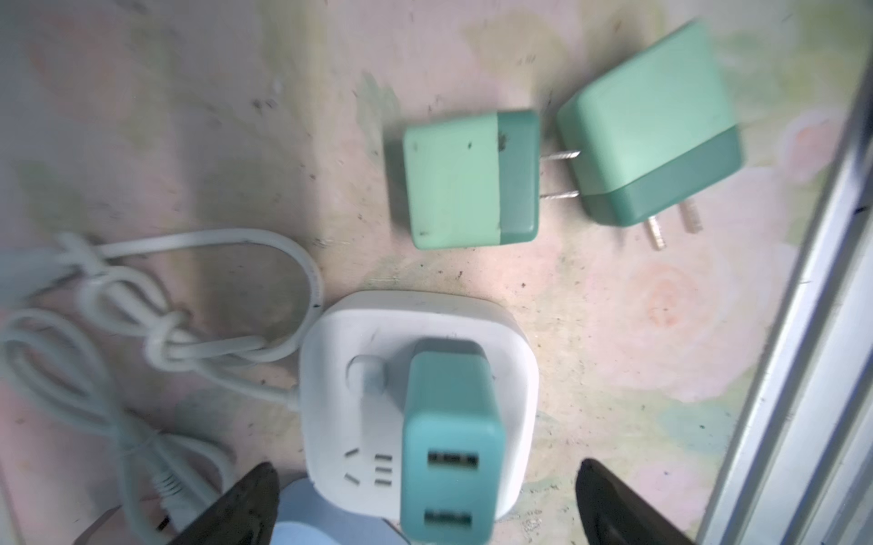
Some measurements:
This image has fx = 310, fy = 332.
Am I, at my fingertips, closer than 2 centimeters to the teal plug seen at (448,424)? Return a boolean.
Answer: False
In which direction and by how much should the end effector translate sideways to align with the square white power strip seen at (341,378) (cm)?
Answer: Left by 3.3 centimeters
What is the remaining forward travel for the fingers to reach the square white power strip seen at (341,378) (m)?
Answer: 0.030 meters
